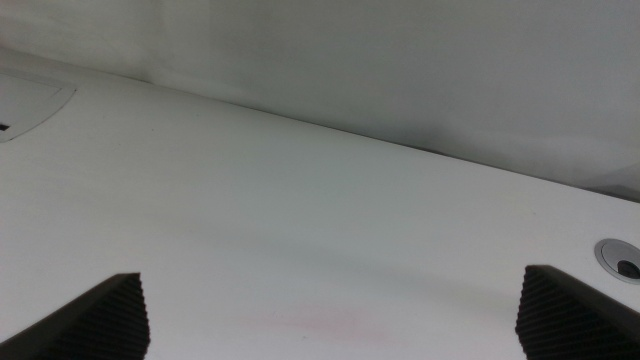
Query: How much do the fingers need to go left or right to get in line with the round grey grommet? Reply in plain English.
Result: Roughly 28.7cm to the right for the round grey grommet.
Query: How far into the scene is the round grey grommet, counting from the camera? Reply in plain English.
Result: It's roughly 44.7cm from the lens.
